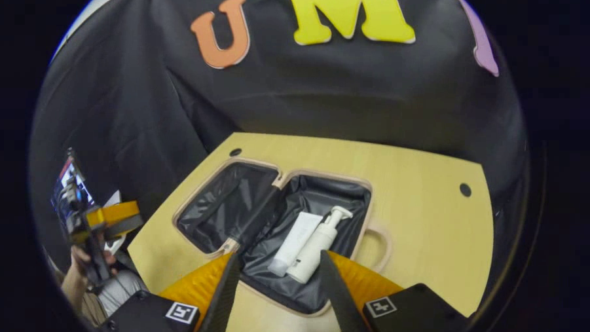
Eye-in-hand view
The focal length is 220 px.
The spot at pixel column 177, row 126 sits 72.8 cm from the camera.
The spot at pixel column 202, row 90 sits 66.3 cm from the camera.
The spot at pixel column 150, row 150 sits 77.0 cm from the camera.
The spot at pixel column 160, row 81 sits 59.9 cm from the camera.
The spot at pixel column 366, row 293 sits 8.8 cm from the camera.
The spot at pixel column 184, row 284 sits 8.9 cm from the camera.
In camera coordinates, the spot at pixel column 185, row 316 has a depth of 5.7 cm.
